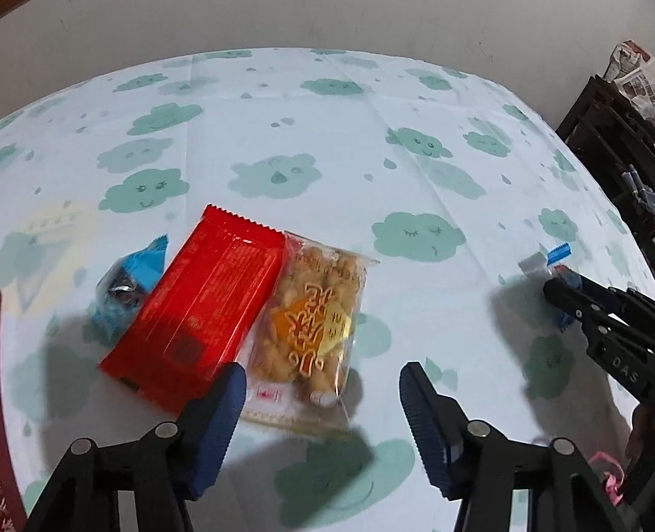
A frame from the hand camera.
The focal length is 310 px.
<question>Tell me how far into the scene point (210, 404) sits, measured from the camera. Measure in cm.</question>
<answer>About 8.2 cm</answer>
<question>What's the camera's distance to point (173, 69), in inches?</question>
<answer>About 11.7 in</answer>
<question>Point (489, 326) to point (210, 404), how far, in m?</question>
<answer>About 0.164 m</answer>
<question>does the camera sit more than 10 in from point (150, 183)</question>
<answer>Nope</answer>
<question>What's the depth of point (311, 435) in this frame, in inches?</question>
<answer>About 5.0 in</answer>
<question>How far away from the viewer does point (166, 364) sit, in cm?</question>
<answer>About 11.9 cm</answer>
